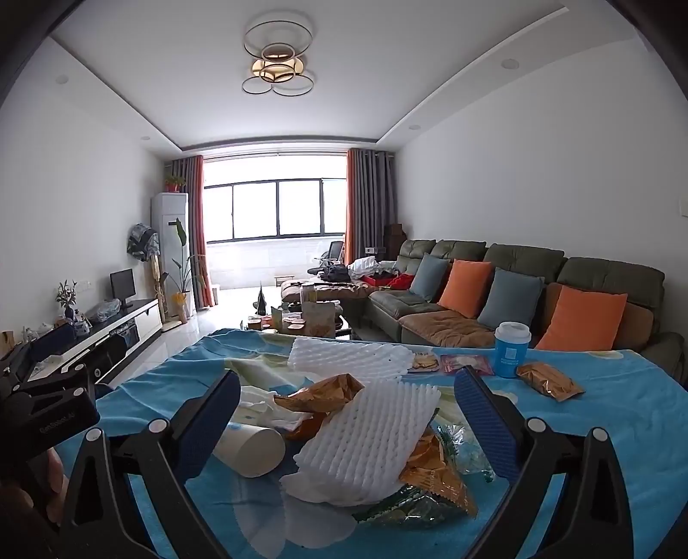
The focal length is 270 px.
the spot at pixel (356, 160) to the spot at pixel (450, 332) depth separation - 2.03 metres
camera depth of the blue cup - 0.31 metres
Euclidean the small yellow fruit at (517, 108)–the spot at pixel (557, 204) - no small yellow fruit in this image
paper cup pixel - (252, 447)
larger camera distance the spot at pixel (398, 305) or the spot at pixel (186, 304) - the spot at pixel (186, 304)
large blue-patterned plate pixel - not found
